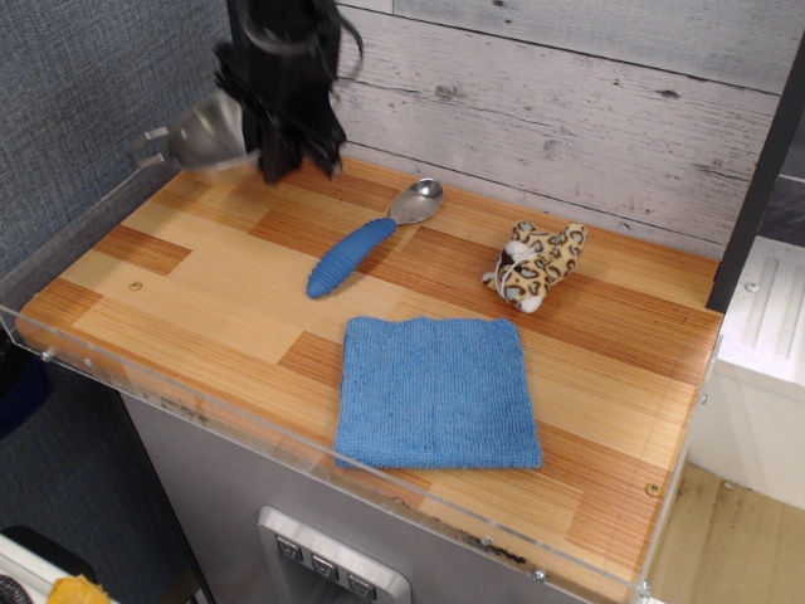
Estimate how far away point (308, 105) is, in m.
0.44
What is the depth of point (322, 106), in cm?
44.2
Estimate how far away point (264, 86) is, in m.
0.43
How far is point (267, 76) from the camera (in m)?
0.42
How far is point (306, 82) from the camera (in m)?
0.43
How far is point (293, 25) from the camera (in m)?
0.39
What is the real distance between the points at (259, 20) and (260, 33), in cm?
0.7
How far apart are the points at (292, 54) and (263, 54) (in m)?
0.02
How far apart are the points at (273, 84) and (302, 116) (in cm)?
2.4
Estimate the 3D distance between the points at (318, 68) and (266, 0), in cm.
5.8
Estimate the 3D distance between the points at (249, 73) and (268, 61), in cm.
3.8
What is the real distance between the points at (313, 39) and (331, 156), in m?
0.07
